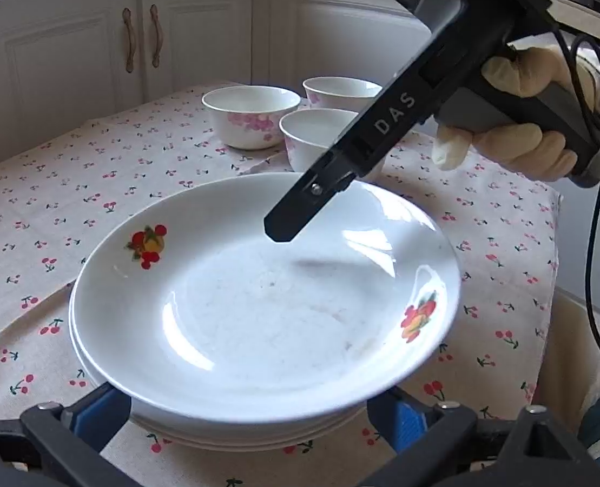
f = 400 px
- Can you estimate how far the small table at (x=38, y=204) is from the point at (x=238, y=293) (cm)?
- approx. 27.9 centimetres
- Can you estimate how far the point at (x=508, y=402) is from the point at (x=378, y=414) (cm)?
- approx. 13.4 centimetres
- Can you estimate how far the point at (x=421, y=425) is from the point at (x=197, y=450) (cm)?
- approx. 11.9 centimetres
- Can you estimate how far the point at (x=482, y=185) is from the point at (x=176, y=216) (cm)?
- approx. 36.2 centimetres
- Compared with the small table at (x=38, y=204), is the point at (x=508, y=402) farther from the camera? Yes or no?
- no
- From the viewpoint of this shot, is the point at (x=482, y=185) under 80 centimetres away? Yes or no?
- yes
